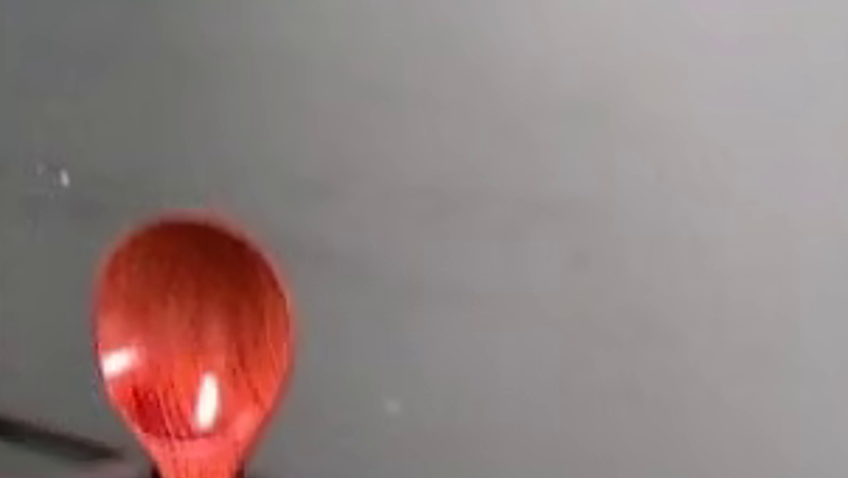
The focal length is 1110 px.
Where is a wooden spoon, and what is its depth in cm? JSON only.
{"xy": [195, 305], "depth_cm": 32.0}
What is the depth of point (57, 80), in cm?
93.2
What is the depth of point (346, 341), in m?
0.884
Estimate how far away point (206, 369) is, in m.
0.321
